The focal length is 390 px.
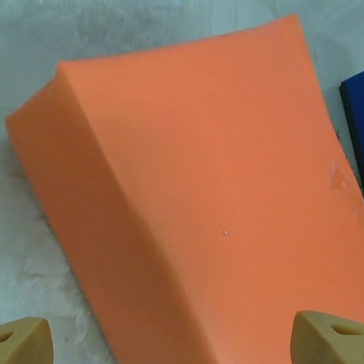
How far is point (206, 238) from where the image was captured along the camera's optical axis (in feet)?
0.471

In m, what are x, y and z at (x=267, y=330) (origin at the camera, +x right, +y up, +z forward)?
(0.033, -0.057, 0.150)

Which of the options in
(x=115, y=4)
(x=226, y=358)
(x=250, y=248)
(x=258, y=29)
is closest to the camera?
(x=226, y=358)

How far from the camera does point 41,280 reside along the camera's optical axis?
168mm

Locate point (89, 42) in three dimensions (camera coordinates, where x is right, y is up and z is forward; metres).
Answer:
(-0.054, 0.081, 0.225)

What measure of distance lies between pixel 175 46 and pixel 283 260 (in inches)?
4.01

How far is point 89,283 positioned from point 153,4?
199 mm

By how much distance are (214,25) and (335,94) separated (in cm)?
17.5

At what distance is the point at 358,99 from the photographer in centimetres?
40.9

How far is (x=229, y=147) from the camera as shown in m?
0.164

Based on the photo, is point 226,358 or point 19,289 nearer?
point 226,358

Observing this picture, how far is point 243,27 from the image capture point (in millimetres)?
340

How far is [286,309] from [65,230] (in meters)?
0.098

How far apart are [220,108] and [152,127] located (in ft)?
0.129

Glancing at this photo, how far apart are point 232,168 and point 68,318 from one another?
0.322ft

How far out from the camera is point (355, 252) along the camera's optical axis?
0.671ft

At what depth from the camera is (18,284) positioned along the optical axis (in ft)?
0.530

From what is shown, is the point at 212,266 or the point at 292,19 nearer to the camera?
the point at 212,266

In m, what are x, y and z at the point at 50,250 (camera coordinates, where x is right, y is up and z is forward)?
(-0.060, -0.031, 0.175)

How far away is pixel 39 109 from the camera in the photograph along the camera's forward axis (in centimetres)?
14.1

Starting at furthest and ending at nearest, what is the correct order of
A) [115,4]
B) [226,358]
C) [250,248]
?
[115,4]
[250,248]
[226,358]

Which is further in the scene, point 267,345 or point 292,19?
point 292,19

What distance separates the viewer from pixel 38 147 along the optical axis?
0.498 feet
